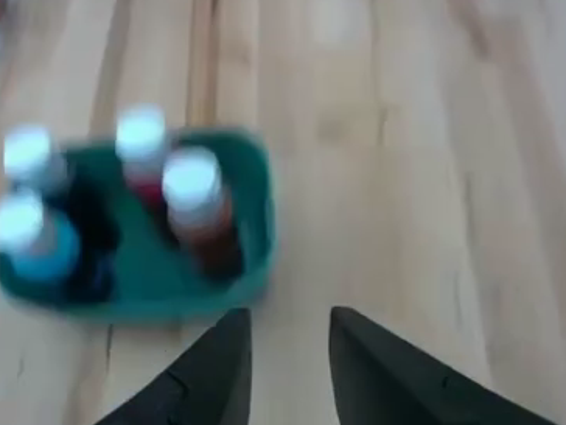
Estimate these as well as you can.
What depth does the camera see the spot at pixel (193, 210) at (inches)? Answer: The estimated depth of the spot at pixel (193, 210) from the camera is 9.3 inches.
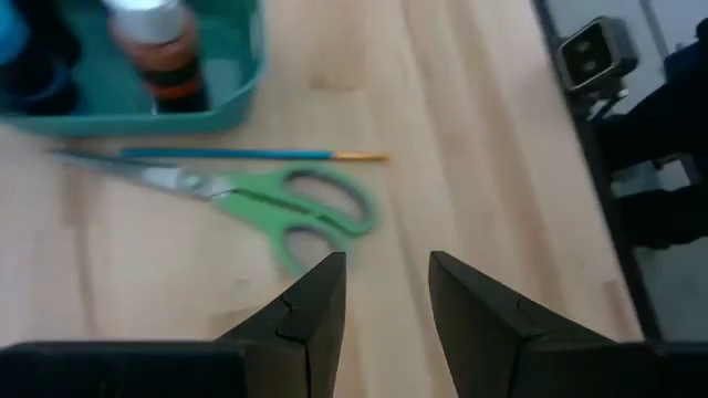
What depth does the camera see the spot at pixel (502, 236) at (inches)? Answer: The estimated depth of the spot at pixel (502, 236) from the camera is 10.7 inches.
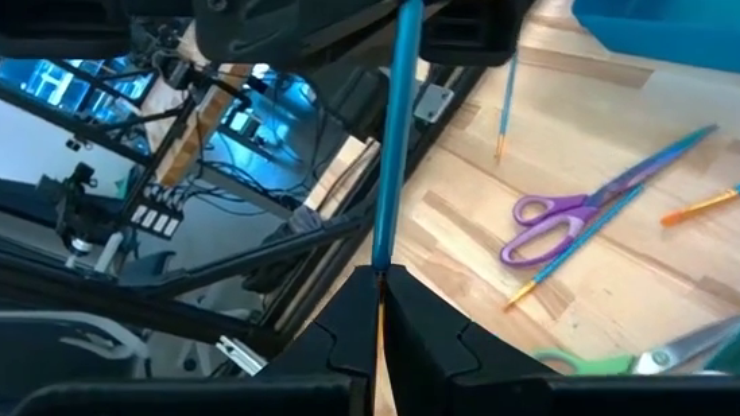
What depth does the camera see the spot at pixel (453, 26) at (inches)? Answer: The estimated depth of the spot at pixel (453, 26) from the camera is 7.1 inches.
